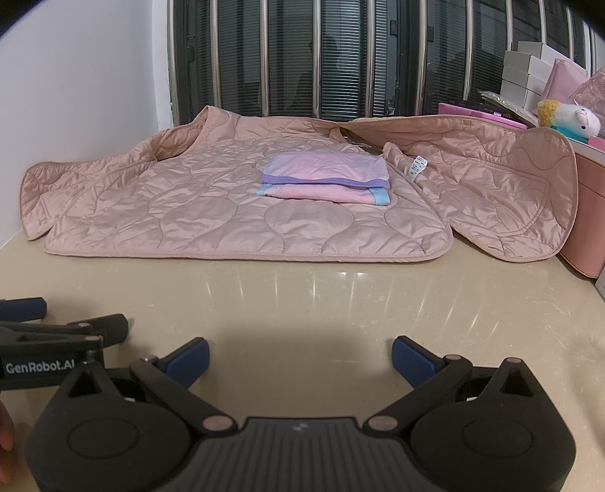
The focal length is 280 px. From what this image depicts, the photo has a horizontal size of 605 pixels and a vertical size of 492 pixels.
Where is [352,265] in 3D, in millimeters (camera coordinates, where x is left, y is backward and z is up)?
(-40, -229, 7)

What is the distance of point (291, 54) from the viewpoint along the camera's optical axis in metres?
0.577

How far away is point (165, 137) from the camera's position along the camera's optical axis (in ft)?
1.723

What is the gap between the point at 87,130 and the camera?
1.559 ft

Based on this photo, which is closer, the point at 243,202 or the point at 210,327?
the point at 210,327

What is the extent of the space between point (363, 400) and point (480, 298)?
13.4 cm

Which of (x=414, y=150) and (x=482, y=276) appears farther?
(x=414, y=150)

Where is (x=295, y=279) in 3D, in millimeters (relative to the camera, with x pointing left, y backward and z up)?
(6, -214, -4)

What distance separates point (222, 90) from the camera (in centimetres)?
62.6

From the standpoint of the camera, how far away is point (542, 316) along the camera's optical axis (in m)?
0.173

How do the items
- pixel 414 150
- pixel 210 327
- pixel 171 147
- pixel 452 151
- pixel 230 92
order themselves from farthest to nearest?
pixel 230 92, pixel 171 147, pixel 414 150, pixel 452 151, pixel 210 327

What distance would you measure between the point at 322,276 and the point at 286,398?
0.104 m

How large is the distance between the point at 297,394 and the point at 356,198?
9.12 inches

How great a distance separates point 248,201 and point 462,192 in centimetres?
29.6

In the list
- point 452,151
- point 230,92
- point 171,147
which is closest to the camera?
point 452,151

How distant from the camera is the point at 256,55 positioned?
57.9cm

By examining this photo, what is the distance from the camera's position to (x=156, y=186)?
14.76 inches

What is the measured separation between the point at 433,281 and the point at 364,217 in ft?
0.345

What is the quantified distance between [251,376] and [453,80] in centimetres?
81.9

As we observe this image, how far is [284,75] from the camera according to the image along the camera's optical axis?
61.6 cm

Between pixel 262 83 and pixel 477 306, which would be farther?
pixel 262 83

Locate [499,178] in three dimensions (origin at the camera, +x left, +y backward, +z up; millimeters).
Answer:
(-302, -337, 146)

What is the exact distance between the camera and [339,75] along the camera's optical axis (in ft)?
2.043
